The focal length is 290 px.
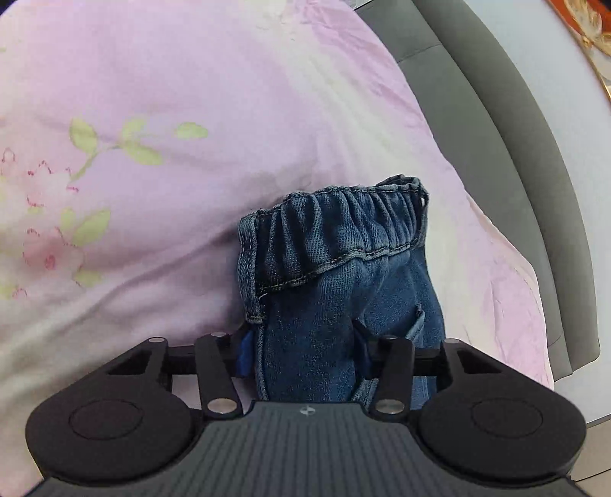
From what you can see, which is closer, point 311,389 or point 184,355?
point 184,355

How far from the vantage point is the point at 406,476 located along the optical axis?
39 millimetres

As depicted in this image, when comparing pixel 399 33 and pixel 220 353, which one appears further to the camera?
pixel 399 33

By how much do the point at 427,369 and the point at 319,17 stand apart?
478 millimetres

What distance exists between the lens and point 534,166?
2.387 feet

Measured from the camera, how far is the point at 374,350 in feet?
0.326

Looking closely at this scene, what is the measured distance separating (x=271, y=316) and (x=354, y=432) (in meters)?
0.081

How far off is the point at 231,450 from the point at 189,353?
5.0 cm

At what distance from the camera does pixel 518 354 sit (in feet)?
1.804

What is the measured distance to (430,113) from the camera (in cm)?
78.2

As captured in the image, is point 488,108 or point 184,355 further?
point 488,108

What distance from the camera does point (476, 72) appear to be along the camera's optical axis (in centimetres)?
69.6

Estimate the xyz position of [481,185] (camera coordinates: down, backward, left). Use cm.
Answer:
(-23.2, -79.6, -58.7)

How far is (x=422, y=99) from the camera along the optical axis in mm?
776

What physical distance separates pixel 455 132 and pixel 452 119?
4.6cm

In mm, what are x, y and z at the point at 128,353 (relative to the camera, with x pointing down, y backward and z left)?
(34, -79, 61)

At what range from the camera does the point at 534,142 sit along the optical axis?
69.7 centimetres

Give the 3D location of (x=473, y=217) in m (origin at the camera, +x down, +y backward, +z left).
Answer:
(-0.089, -0.584, -0.398)

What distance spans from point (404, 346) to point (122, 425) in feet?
0.291

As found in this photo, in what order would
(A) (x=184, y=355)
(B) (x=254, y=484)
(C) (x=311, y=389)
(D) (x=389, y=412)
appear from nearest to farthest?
(B) (x=254, y=484), (D) (x=389, y=412), (A) (x=184, y=355), (C) (x=311, y=389)

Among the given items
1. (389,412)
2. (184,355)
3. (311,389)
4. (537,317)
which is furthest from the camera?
(537,317)

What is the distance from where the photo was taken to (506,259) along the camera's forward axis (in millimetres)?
673

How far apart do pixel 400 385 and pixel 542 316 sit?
38.06 inches
